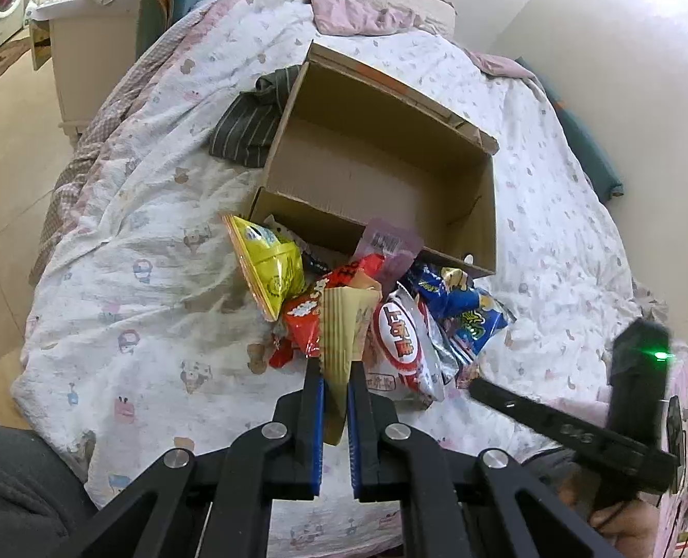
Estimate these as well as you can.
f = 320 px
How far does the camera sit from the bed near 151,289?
The image puts the bed near 151,289 at a depth of 261mm.
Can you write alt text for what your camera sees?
A gripper holds a tan packet above a pile of colorful wrapped packets beside an open cardboard box.
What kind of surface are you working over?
I'm working over a bed with a pale, patterned cover.
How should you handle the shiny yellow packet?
Grip it gently by an edge so the wrapper doesn't tear and whatever is inside isn't crushed.
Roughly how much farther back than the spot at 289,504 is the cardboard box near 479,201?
The depth of the cardboard box near 479,201 minus the depth of the spot at 289,504 comes out to 196mm.
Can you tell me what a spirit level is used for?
A spirit level is used to check whether a surface is perfectly horizontal or vertical.
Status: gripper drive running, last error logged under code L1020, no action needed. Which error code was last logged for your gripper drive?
L1020
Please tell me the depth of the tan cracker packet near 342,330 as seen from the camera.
The depth of the tan cracker packet near 342,330 is 107mm.
